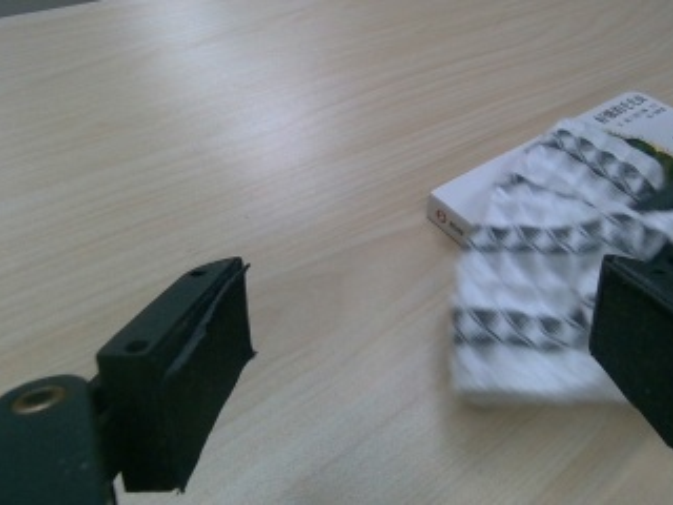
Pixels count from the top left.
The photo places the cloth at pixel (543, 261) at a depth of 15.1 cm.
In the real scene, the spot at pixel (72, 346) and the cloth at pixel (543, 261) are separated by 17.5 cm, point to point.
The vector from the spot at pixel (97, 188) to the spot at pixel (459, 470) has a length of 20.9 cm.
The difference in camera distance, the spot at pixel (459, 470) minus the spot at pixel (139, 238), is -6.9 cm.
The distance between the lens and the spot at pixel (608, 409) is 15.5 cm.
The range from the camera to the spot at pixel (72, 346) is 18.0 cm.
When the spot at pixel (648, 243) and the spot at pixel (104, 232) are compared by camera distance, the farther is the spot at pixel (104, 232).
